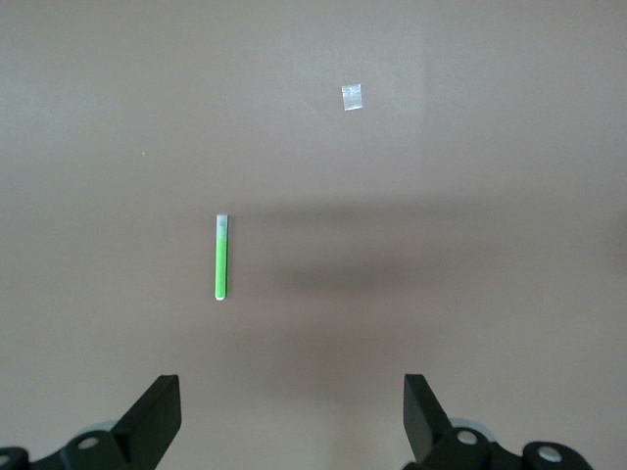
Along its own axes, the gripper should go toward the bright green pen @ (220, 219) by 5 in left and 2 in up.
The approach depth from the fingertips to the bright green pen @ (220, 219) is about 16 in.
